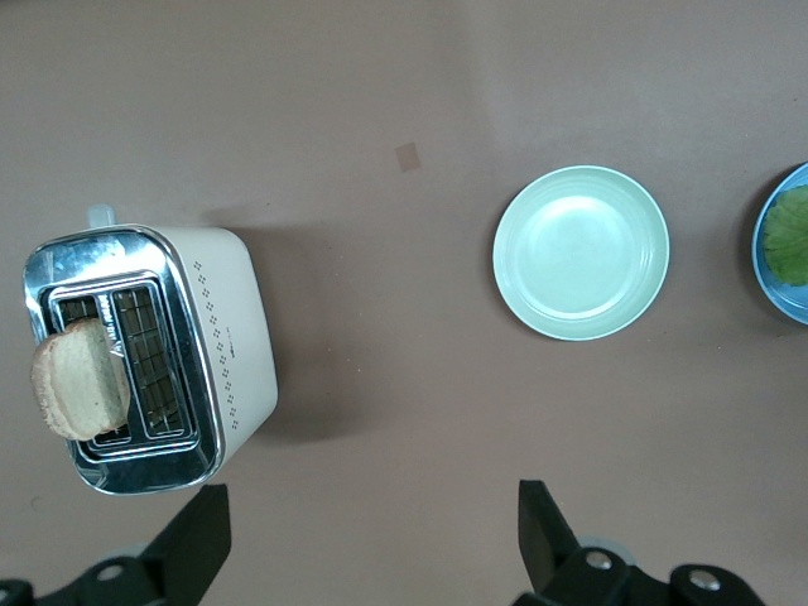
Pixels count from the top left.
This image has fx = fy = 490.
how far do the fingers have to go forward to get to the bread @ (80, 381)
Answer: About 26 cm, forward only.
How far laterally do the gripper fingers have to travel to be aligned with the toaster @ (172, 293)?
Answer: 20 cm to the left, approximately.
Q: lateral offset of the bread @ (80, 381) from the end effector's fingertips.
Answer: 28 cm to the left or so.
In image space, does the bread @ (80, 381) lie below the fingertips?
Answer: No.
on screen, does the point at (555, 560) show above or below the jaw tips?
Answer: The point at (555, 560) appears below the jaw tips in the photo.
